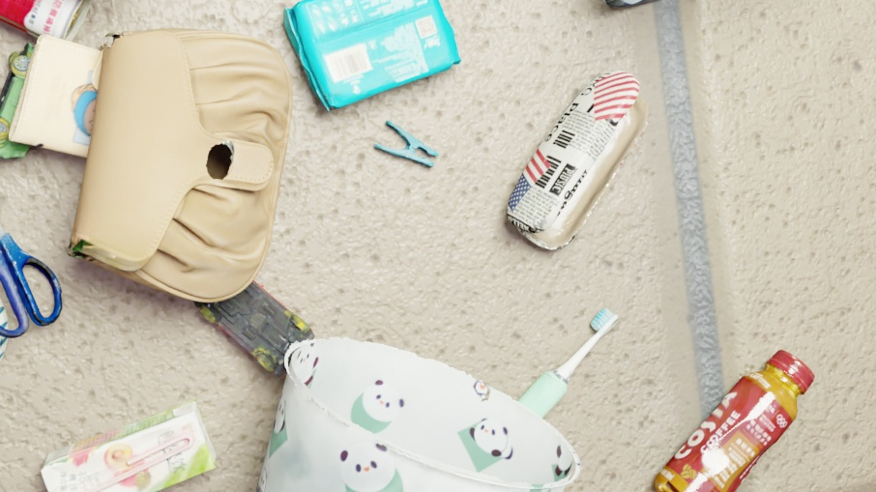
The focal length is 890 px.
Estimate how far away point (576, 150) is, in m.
0.717
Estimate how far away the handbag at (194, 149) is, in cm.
66.2
